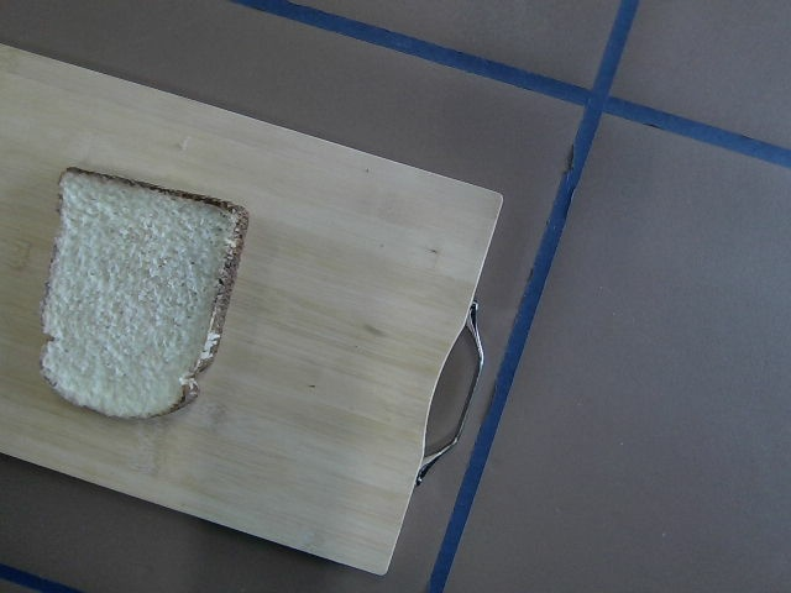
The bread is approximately 10.1 cm in width.
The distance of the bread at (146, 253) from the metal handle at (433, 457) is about 20.7 cm.
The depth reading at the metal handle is 34.9 cm.
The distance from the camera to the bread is 32.5 cm.
